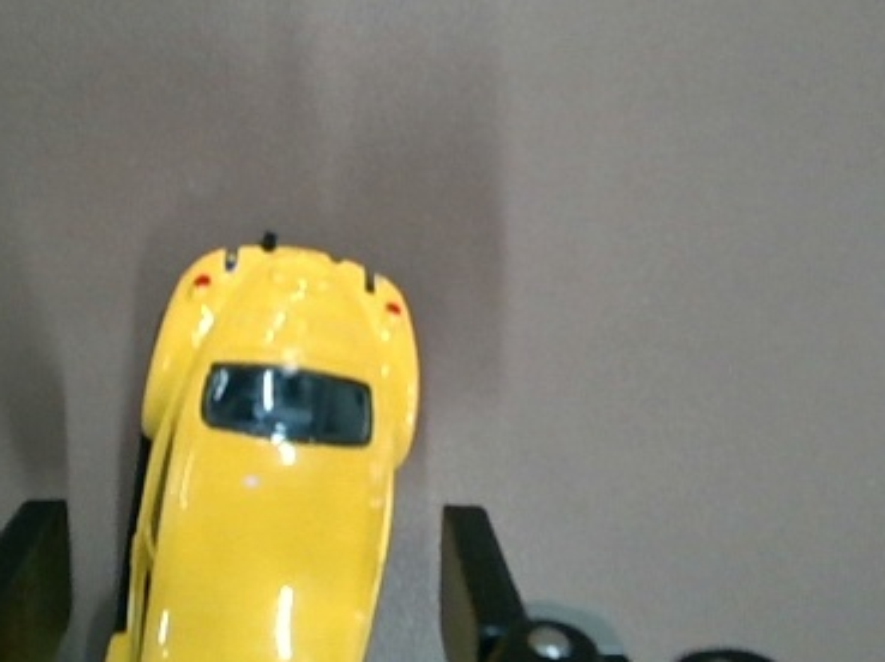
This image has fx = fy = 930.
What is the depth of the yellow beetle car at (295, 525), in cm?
14.6
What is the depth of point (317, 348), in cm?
14.4
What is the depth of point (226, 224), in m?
0.165
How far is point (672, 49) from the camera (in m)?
0.169
